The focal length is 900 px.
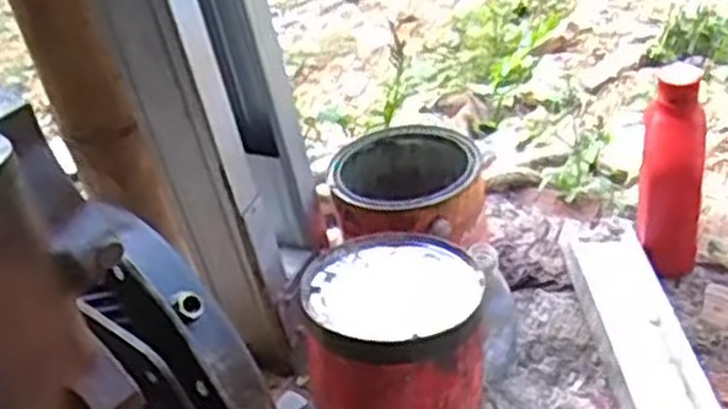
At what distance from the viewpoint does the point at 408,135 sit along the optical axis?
89.9 centimetres

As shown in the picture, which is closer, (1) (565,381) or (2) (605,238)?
(1) (565,381)

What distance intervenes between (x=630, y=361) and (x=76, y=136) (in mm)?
548

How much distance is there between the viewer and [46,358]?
13.82 inches

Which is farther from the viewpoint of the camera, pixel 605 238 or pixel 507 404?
pixel 605 238

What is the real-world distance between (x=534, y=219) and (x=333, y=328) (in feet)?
1.233

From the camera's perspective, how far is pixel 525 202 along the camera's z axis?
1.041 m

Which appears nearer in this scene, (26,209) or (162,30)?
(26,209)

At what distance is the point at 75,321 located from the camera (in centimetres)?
35.6

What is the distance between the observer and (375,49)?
6.334 ft

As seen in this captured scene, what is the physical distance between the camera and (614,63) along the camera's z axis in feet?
4.902

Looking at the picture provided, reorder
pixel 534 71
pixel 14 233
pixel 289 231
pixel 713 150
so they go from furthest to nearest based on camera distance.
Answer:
pixel 534 71, pixel 713 150, pixel 289 231, pixel 14 233

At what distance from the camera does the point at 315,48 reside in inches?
77.90

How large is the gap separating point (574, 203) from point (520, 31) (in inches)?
32.75

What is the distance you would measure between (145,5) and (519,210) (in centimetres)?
53.3

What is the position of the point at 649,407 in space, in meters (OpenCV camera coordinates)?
(0.269, 0.191, 0.825)

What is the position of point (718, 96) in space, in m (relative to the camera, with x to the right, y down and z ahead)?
(0.511, -0.156, 1.265)

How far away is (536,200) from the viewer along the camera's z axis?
1041mm

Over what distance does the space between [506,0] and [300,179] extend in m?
1.257

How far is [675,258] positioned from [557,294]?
124 mm

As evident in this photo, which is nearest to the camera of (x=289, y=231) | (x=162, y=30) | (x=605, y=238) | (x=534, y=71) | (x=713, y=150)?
(x=162, y=30)

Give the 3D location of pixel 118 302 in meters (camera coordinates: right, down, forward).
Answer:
(-0.133, 0.054, 0.498)

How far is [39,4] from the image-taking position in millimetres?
691
